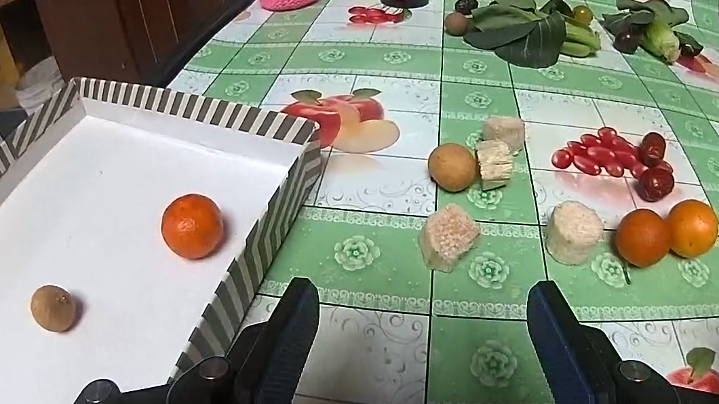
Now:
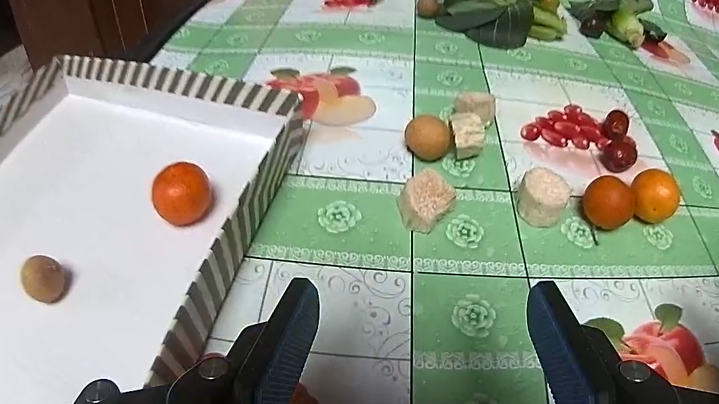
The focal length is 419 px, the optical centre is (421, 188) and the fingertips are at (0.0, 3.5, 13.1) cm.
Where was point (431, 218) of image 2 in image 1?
[453, 257]
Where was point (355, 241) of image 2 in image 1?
[372, 280]
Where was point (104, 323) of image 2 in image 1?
[113, 356]
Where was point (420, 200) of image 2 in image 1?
[442, 238]
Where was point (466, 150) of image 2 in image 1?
[492, 181]
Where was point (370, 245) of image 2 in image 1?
[388, 285]
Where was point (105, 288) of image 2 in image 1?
[114, 321]
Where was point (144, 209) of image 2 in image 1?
[155, 240]
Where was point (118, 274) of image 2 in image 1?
[127, 307]
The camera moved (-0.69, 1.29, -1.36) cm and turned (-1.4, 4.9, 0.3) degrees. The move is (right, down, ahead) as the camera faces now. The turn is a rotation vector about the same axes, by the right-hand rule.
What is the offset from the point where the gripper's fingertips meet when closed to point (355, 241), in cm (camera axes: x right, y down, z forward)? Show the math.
Match in image 1: (372, 280)
Lens distortion: small
Without the rotation = (372, 280) rotated by (1.4, -4.9, -0.3) degrees = (336, 271)
Parallax in y = 271 - 241 = 30 px
Pixels from centre = 271 - 188 = 83 px
Depth = (focal length · move down - pixels from centre · move ahead) / parallax = (419 · 1.29 - 83 · (-1.36)) / 30 = (540.51 - (-112.88)) / 30 = 653.39 / 30 = 21.8 cm
Right of the camera = (x - centre x) · depth / focal length = (355 - 421) · 21.8 / 419 = -3.4 cm
Down from the camera = (y - centre y) · depth / focal length = (241 - 188) · 21.8 / 419 = 2.8 cm
From the fingertips = (right, down, depth) - fingertips = (-3.4, 2.8, 21.8) - (0.0, 3.5, 13.1) = (-3.4, -0.7, 8.7) cm
Between the fingers? no
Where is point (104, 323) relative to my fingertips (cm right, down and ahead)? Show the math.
Match in image 1: (113, 356)
Lens distortion: too large to triangulate
Estimated depth ≈ 14.6 cm
Right of the camera ≈ -14.8 cm
Down from the camera ≈ 6.3 cm
From the fingertips = (right, down, depth) - fingertips = (-14.8, 6.3, 14.6) - (0.0, 3.5, 13.1) = (-14.8, 2.8, 1.5) cm
Between the fingers? no
